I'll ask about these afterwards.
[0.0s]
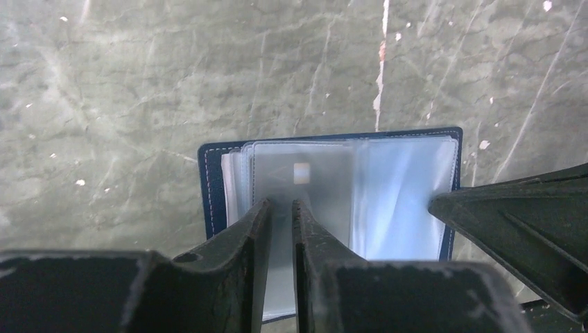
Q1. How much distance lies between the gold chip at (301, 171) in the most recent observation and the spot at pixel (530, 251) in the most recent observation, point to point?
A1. The 3D distance between the gold chip at (301, 171) in the most recent observation and the spot at pixel (530, 251) in the most recent observation comes to 122 millimetres.

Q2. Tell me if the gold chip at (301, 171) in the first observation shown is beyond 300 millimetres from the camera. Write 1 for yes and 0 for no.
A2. 0

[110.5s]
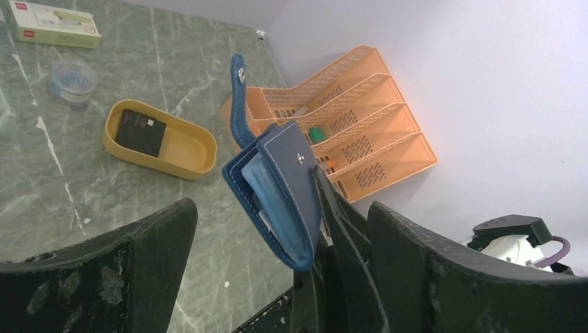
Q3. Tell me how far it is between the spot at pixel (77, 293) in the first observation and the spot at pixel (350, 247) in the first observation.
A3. The segment joining the spot at pixel (77, 293) in the first observation and the spot at pixel (350, 247) in the first observation has a length of 165 millimetres.

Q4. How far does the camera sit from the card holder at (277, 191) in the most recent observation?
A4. The card holder at (277, 191) in the most recent observation lies at roughly 163 millimetres from the camera.

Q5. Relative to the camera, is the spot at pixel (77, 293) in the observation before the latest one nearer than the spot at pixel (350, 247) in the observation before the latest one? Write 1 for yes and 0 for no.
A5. 1

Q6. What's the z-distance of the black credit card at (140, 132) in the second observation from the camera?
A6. The camera depth at the black credit card at (140, 132) in the second observation is 517 millimetres.

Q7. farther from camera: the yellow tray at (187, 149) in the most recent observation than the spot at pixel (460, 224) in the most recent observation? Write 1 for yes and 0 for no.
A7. 0

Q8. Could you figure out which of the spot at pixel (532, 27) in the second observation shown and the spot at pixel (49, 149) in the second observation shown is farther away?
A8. Measured from the camera, the farther of the spot at pixel (532, 27) in the second observation shown and the spot at pixel (49, 149) in the second observation shown is the spot at pixel (532, 27) in the second observation shown.

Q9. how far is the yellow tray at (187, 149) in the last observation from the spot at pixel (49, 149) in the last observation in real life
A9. The 3D distance between the spot at pixel (49, 149) in the last observation and the yellow tray at (187, 149) in the last observation comes to 213 millimetres.

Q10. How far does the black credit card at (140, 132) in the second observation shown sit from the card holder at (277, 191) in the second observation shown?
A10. The segment joining the card holder at (277, 191) in the second observation shown and the black credit card at (140, 132) in the second observation shown has a length of 443 millimetres.

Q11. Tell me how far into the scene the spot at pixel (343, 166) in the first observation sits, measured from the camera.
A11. The depth of the spot at pixel (343, 166) in the first observation is 170 millimetres.

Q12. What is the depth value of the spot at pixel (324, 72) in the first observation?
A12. The depth of the spot at pixel (324, 72) in the first observation is 156 millimetres.

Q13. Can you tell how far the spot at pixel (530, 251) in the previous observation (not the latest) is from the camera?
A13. The spot at pixel (530, 251) in the previous observation (not the latest) is at a depth of 149 millimetres.

